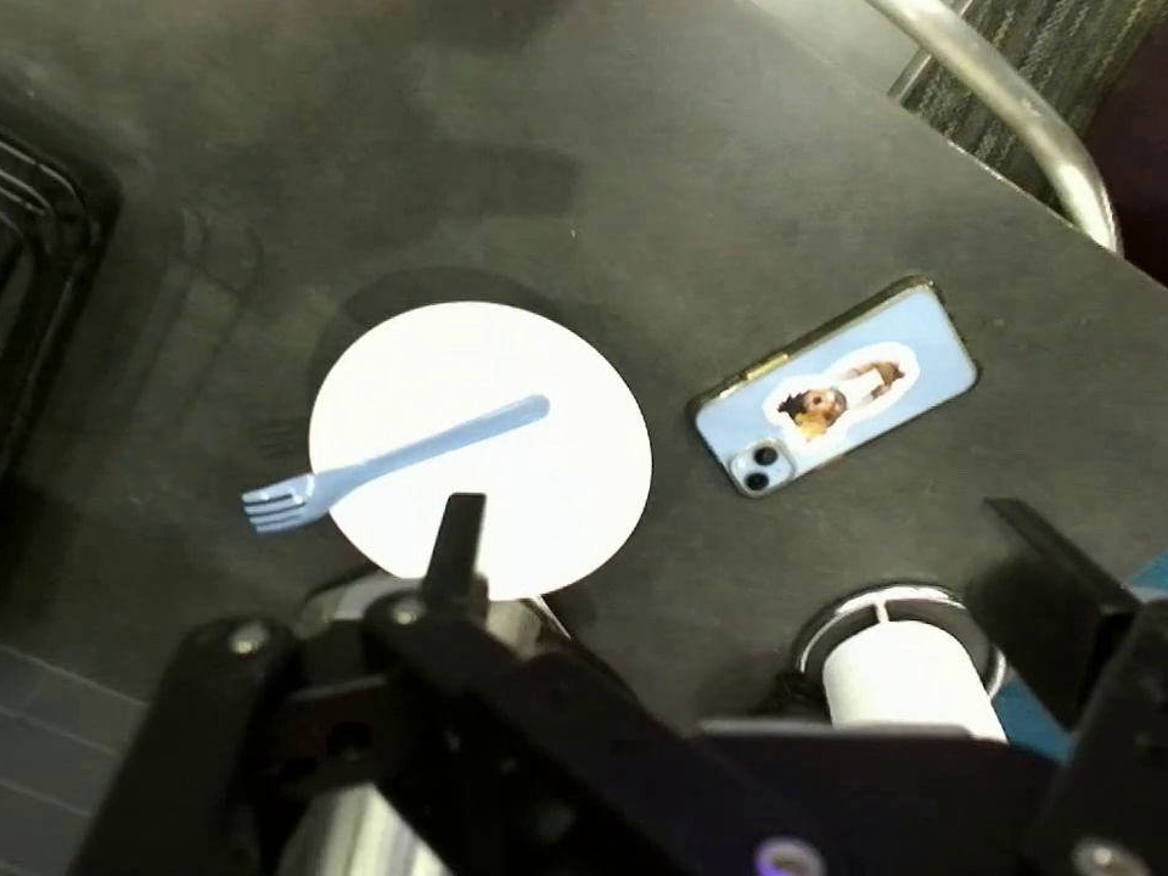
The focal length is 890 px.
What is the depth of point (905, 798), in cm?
8.7
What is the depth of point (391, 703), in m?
0.112
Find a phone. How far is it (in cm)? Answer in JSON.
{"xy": [879, 366], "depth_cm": 51.5}
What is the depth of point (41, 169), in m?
0.499
